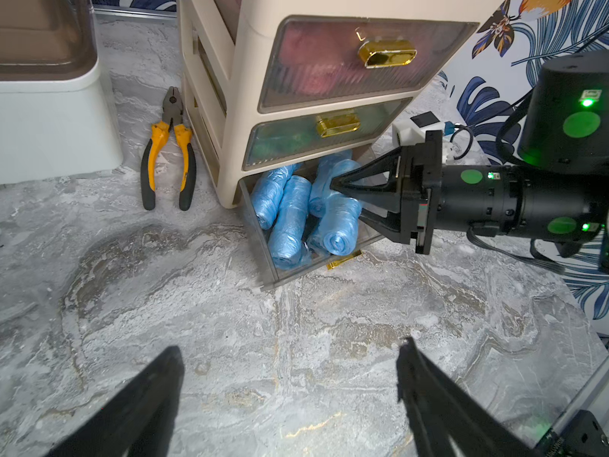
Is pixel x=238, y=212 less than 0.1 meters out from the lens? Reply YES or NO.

NO

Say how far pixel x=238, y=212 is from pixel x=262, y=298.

10.4 centimeters

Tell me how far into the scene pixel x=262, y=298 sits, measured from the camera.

29.6 centimeters

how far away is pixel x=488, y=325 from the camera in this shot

40.6 centimeters

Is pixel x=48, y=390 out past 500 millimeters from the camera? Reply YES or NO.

NO

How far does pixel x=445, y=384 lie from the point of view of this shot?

8.1 centimeters

